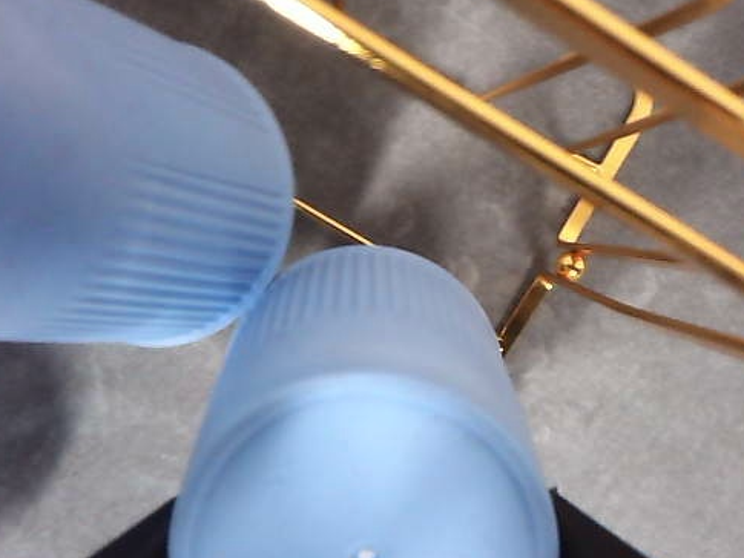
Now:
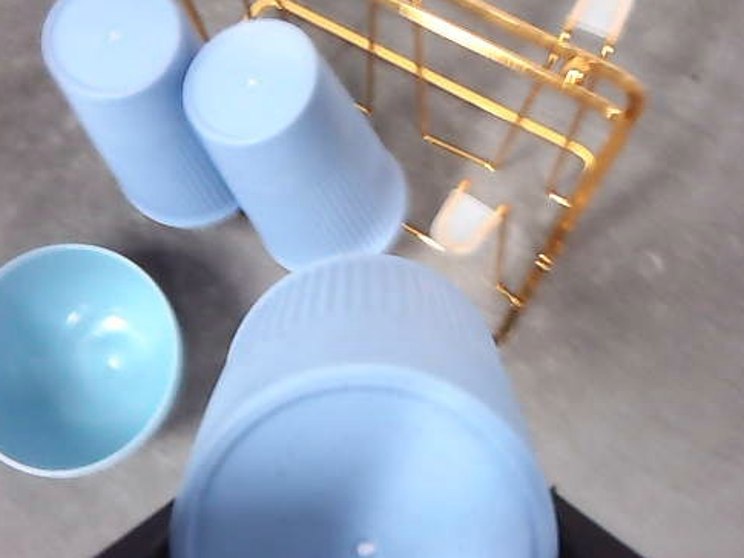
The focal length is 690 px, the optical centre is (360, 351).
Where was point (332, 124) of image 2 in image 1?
[54, 208]
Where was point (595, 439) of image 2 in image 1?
hidden
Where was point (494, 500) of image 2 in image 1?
moved
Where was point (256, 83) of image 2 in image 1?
out of view
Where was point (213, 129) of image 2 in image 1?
out of view
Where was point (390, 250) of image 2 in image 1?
[278, 249]
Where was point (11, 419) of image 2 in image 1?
out of view
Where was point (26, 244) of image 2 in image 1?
out of view
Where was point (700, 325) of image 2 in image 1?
out of view
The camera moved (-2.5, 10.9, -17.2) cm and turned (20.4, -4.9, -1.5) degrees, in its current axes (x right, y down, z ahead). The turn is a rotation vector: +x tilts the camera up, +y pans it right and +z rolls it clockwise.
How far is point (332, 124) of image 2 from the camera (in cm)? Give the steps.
Same point in image 1: (54, 208)
Lens distortion: small
Corrected for the turn = (54, 208) rotated by (-20.4, 4.9, 1.5) degrees = (126, 450)
Disparity in y = 450 - 124 = 326 px
Pixels from centre = 450 - 351 = 99 px
Depth = (focal length * move down - pixels from centre * move ahead) / disparity = (690 * 10.9 - 99 * (-17.2)) / 326 = (7521 - (-1702.8)) / 326 = 9223.8 / 326 = 28.3 cm
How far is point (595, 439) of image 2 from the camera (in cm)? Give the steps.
Same point in image 1: hidden, so can't triangulate
Depth by eye ~ 37.8 cm
